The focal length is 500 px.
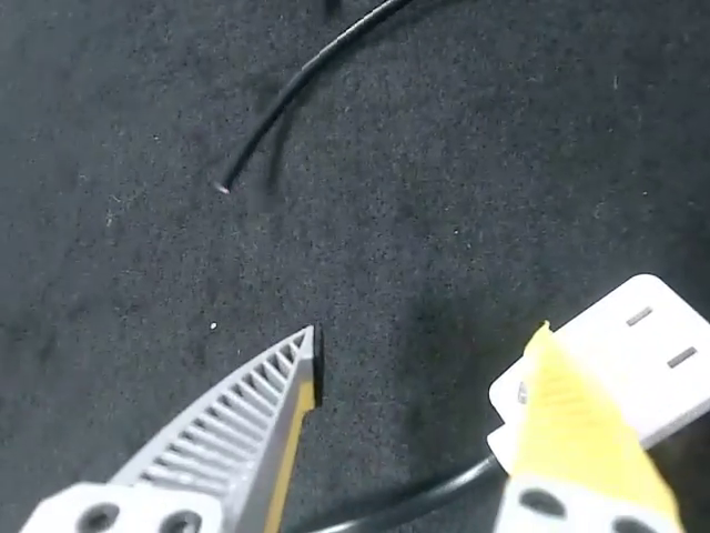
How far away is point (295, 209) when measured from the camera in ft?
0.553

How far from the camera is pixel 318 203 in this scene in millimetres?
166

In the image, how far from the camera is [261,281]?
0.554 ft

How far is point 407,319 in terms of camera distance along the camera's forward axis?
0.500 feet

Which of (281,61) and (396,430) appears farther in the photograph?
(281,61)

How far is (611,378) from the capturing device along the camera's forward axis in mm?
115

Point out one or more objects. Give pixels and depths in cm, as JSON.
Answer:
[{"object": "white outlet socket", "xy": [642, 345], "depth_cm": 11.4}]

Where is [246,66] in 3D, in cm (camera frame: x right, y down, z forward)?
(-3.5, -7.0, 18.2)

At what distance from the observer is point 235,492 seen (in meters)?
0.079

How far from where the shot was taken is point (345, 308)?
15.9 centimetres

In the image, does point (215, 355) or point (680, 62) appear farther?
point (215, 355)

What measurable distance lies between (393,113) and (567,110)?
52 mm

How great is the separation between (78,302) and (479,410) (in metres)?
0.149

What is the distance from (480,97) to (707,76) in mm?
61

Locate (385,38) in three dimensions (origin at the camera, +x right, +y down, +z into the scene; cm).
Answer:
(1.4, -7.3, 16.7)

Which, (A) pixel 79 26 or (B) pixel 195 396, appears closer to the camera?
(B) pixel 195 396

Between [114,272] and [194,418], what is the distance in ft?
0.371

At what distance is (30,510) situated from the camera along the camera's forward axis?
7.29 inches
